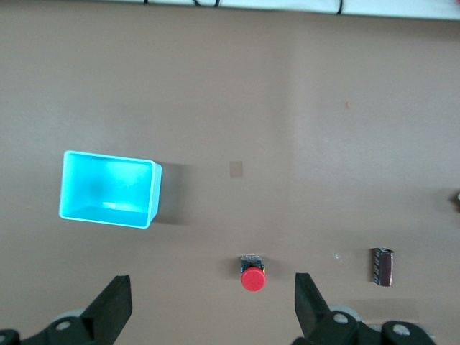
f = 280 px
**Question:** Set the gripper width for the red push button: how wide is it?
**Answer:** ~3.7 cm

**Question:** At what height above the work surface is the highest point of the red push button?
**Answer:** ~7.4 cm

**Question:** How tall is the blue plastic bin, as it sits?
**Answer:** ~6.9 cm

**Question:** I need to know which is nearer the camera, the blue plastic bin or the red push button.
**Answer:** the red push button

